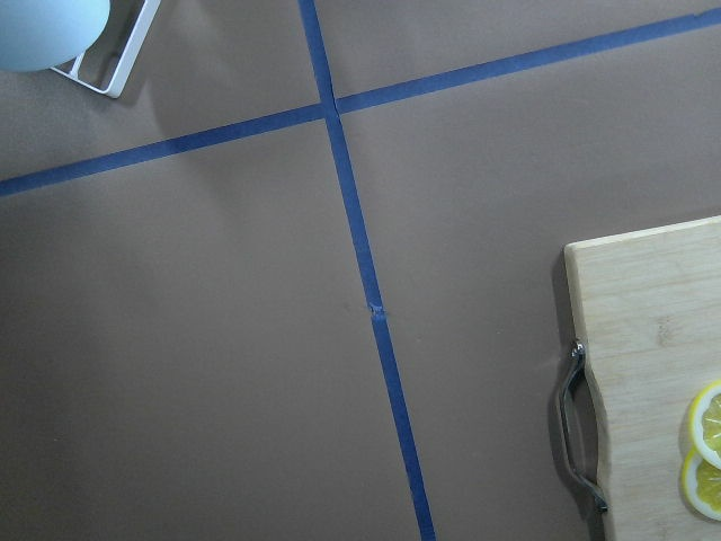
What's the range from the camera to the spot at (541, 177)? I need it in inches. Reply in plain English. In this image, the depth of the spot at (541, 177) is roughly 13 in.
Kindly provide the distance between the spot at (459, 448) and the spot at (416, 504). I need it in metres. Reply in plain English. The direct distance between the spot at (459, 448) and the spot at (416, 504) works out to 0.05 m.
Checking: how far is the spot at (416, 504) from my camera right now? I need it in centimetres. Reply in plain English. The range from the camera to the spot at (416, 504) is 36 cm.
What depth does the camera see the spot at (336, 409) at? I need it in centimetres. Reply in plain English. The spot at (336, 409) has a depth from the camera of 36 cm.
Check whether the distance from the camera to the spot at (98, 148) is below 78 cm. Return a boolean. True
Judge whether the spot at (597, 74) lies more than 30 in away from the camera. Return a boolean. False
